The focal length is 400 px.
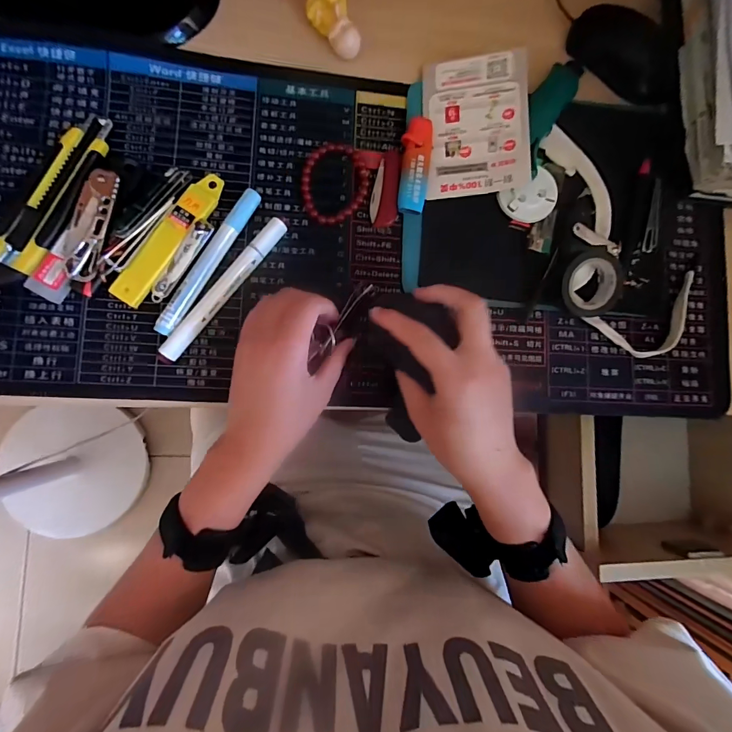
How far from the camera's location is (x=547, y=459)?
0.498m

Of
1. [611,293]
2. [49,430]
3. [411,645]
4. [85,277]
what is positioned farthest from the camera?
[49,430]

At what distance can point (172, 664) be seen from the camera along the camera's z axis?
21.7cm

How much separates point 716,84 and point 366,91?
0.291 meters

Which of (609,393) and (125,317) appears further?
(609,393)

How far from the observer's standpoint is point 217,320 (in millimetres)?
329

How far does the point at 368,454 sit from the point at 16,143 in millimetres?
470

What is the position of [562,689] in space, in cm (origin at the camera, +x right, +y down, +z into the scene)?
(11.1, 18.2, 22.9)

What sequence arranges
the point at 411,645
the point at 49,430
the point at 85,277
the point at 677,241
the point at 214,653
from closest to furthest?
the point at 214,653 < the point at 411,645 < the point at 85,277 < the point at 677,241 < the point at 49,430

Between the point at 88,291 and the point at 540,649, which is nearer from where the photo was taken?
the point at 540,649

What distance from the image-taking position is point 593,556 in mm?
427

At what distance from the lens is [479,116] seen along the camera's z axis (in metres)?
0.349

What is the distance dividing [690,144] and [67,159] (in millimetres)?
537

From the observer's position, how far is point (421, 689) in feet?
0.711

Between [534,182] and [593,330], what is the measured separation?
14.7 cm

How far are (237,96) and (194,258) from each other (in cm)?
15.3

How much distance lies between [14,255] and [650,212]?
1.766 feet

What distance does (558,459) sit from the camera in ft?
1.560

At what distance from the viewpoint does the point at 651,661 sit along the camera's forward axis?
0.260 meters

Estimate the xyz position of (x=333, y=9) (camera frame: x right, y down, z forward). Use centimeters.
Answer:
(-2.8, -30.5, 33.5)

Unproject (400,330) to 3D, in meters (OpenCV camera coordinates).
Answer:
(0.024, -0.025, 0.275)

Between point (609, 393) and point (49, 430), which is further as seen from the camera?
point (49, 430)

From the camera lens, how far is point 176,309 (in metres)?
0.314
